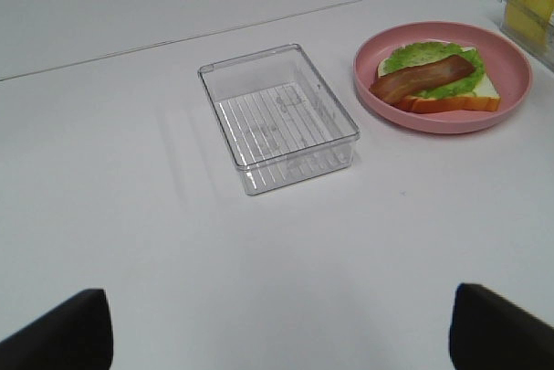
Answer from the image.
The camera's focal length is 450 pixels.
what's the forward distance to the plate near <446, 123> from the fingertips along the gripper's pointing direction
39.1 cm
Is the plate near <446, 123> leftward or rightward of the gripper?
right
